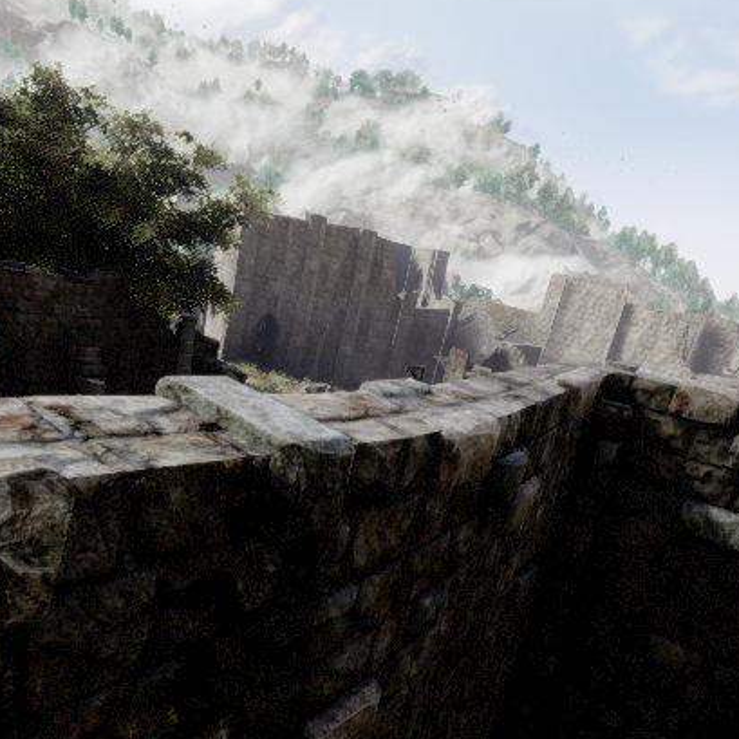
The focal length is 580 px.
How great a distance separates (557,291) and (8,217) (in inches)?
1515

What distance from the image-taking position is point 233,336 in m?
44.8

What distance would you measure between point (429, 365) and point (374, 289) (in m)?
8.95

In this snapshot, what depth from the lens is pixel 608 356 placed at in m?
46.2

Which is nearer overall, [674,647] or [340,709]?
[340,709]

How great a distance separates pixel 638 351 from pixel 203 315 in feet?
121

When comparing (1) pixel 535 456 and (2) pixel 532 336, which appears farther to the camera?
(2) pixel 532 336

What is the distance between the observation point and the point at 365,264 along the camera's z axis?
157 feet

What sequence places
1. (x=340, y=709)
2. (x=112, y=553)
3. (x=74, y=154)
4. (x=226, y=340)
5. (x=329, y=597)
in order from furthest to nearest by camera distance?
(x=226, y=340)
(x=74, y=154)
(x=340, y=709)
(x=329, y=597)
(x=112, y=553)

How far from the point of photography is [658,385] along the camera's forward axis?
251 inches

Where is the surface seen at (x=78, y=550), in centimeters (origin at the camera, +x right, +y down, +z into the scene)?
(-76, 47, 148)

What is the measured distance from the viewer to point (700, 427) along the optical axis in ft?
20.2

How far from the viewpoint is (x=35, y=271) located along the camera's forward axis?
20.4 meters

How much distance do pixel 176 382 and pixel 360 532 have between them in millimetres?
1054

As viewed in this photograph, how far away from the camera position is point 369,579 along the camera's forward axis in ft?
9.32

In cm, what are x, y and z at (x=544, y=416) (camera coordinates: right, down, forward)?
(140, 39, 455)

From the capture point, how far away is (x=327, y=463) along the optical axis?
2074mm

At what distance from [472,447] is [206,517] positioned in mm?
1746

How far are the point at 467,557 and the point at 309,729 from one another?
168 centimetres

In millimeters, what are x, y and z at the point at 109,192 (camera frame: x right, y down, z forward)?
(-9055, -6056, 21372)

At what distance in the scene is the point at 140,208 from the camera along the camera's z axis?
21.8m

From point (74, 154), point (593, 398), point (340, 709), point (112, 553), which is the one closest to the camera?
point (112, 553)

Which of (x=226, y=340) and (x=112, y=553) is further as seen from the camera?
(x=226, y=340)
